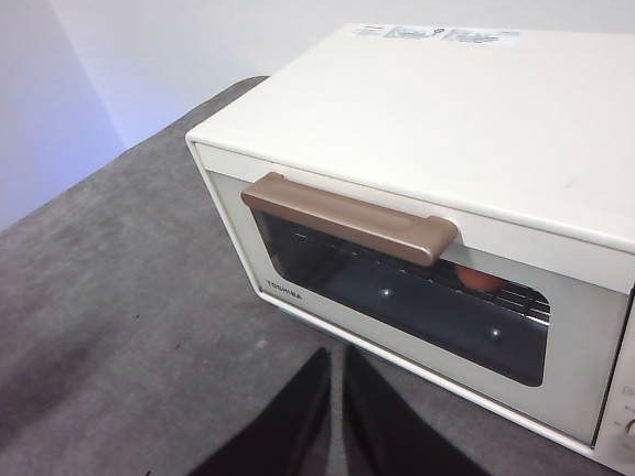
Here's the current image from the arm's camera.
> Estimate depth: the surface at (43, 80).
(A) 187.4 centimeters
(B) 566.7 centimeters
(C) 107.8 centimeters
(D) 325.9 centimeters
C
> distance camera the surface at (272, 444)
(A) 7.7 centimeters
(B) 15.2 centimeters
A
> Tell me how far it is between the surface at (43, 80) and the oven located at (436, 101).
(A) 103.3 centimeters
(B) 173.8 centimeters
A
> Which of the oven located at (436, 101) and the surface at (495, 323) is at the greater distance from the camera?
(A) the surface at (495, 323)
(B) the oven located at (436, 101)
A
